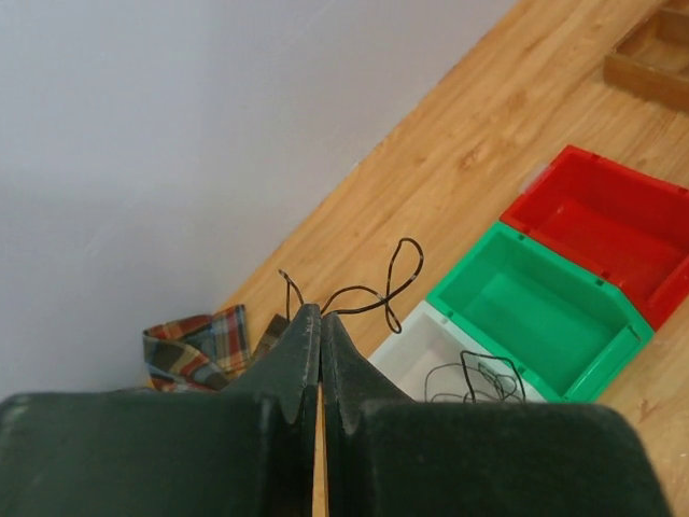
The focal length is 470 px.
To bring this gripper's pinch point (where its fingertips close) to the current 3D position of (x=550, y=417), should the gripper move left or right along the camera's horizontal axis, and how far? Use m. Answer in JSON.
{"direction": "right", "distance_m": 0.023}

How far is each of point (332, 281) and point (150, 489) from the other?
639 millimetres

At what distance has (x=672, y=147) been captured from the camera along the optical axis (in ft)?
1.85

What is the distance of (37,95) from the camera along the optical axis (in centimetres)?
43.4

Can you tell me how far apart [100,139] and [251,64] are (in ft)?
0.64

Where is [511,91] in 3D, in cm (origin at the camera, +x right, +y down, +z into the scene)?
(24.8, -24.8, 70.1)

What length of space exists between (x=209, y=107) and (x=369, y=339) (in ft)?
1.15

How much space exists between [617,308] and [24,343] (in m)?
0.67

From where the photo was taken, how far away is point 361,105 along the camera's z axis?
0.69 metres

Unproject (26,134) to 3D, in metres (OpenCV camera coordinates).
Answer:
(-0.316, -0.123, 0.444)

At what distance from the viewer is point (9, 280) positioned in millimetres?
505

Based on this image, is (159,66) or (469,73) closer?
(159,66)

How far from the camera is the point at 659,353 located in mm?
470

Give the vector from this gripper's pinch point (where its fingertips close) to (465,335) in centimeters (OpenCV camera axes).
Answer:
(12.9, 5.8, 32.6)

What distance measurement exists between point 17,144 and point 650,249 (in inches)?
26.39

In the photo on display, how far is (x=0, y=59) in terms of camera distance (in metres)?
0.40

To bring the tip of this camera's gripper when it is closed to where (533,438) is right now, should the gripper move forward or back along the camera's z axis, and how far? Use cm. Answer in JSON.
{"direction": "back", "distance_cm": 11.5}

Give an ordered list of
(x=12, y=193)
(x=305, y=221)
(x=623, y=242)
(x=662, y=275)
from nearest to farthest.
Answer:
(x=12, y=193) < (x=662, y=275) < (x=623, y=242) < (x=305, y=221)

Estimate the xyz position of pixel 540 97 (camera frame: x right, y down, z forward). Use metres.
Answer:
(0.279, -0.229, 0.674)

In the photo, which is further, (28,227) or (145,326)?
(145,326)

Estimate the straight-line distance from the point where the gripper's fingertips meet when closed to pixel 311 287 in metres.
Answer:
0.53

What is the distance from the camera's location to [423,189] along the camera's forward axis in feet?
2.23

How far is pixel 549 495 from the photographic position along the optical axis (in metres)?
0.03

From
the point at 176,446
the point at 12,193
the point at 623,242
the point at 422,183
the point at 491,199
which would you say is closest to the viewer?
the point at 176,446

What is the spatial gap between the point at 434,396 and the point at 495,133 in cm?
38.3

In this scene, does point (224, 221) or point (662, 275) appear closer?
point (662, 275)

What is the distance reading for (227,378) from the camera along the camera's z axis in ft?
2.05
